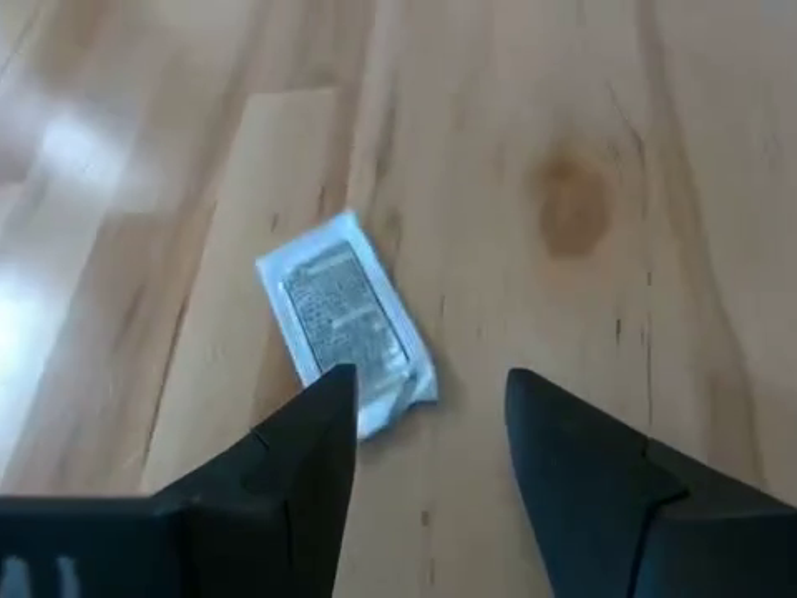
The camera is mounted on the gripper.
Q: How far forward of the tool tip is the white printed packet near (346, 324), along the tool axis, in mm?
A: Around 32 mm to go.
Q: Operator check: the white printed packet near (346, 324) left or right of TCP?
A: I'd say left.
